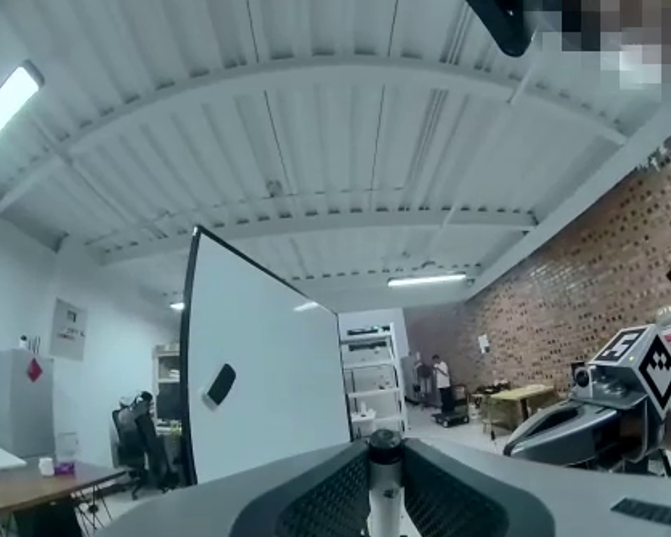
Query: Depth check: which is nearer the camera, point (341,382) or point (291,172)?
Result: Between point (291,172) and point (341,382), the nearer to the camera turns out to be point (341,382).
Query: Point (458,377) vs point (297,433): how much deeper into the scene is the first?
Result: Measured from the camera, point (458,377) sits behind point (297,433) by 3.17 meters.
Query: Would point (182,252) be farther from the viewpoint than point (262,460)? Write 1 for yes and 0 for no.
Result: 1
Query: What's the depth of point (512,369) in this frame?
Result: The distance between the lens and point (512,369) is 2.81 meters.
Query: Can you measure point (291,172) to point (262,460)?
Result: Taking depth into account, point (291,172) and point (262,460) are 2.09 meters apart.
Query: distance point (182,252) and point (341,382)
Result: The Euclidean distance from point (182,252) to point (341,382) measures 2.43 meters.
